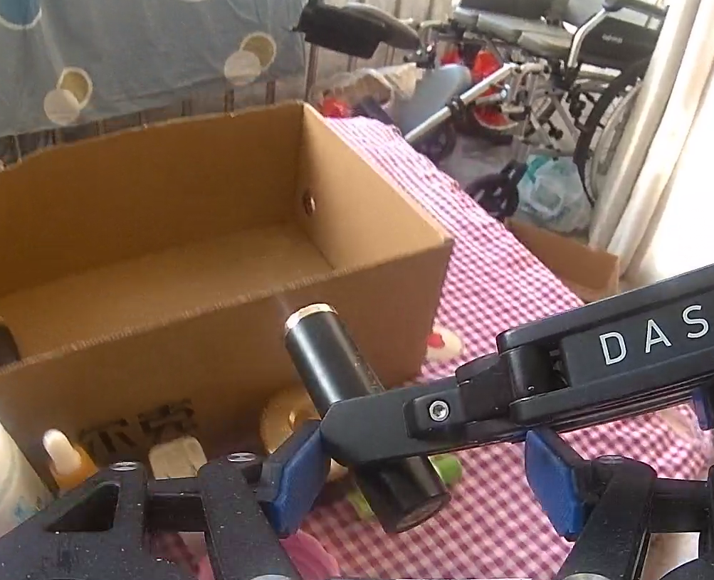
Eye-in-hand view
the spot at (x=218, y=538) camera range (cm): 7.5
the spot at (x=459, y=332) z distance from camera (cm): 38.5
the spot at (x=473, y=141) depth from viewpoint (cm): 178.2
depth reading for the spot at (x=290, y=220) (cm): 46.9
further back: the spot at (x=263, y=546) or the spot at (x=523, y=72): spot at (x=523, y=72)
the spot at (x=382, y=285) distance to camera (cm): 27.4
